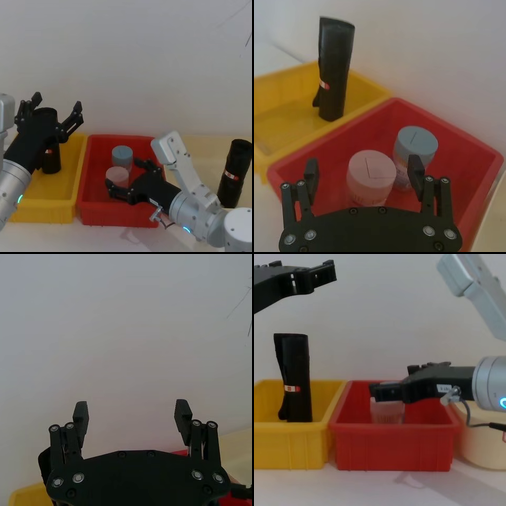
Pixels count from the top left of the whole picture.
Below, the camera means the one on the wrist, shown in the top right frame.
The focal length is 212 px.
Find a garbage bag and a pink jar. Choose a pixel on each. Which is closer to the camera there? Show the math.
Garbage bag: pixel (333, 69), depth ≈ 31.3 cm
Pink jar: pixel (370, 174), depth ≈ 20.4 cm
Compare the depths: 20.4 < 31.3
Closer to the camera: pink jar
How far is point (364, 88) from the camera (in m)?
0.380
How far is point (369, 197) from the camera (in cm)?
20.1
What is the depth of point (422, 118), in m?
0.321
